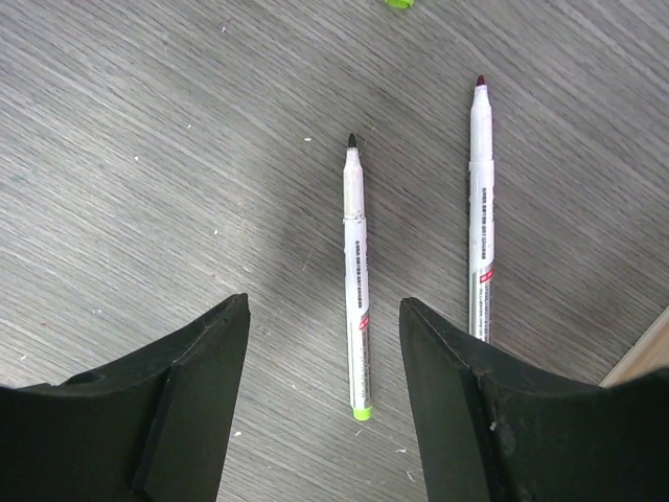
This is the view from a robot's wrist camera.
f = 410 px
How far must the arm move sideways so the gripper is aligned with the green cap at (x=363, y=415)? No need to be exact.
2 centimetres right, more or less.

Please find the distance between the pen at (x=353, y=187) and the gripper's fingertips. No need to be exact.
5 centimetres away.

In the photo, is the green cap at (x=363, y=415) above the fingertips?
No.

